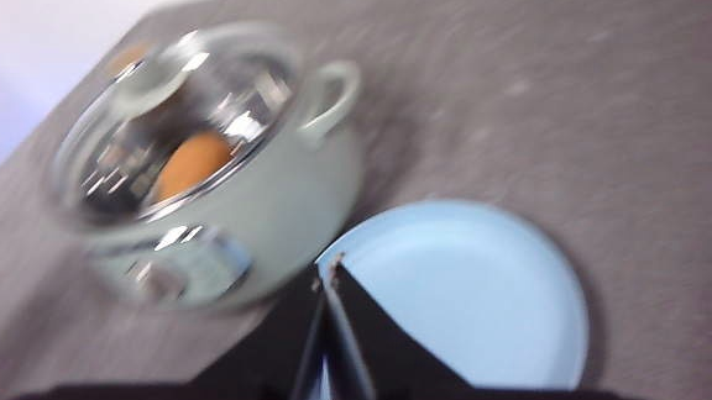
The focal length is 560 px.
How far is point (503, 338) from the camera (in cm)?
35.1
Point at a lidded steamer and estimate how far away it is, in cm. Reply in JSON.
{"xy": [230, 209], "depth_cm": 37.7}
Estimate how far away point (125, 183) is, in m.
0.510
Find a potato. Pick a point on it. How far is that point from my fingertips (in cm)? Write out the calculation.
Where the fingertips would meet: pixel (325, 277), depth ≈ 13.4 cm
Potato: pixel (194, 166), depth ≈ 44.8 cm
Forward = object depth − fingertip depth = 44.8 − 13.4 = 31.4 cm
Right of the fingertips ≈ -10.6 cm
Down from the fingertips ≈ -2.9 cm
Distance = √(forward² + right² + down²) = √(31.4² + (-10.6)² + (-2.9)²) = 33.3 cm
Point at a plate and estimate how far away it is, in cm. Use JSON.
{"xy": [466, 301], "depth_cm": 37.9}
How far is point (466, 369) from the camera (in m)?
0.347
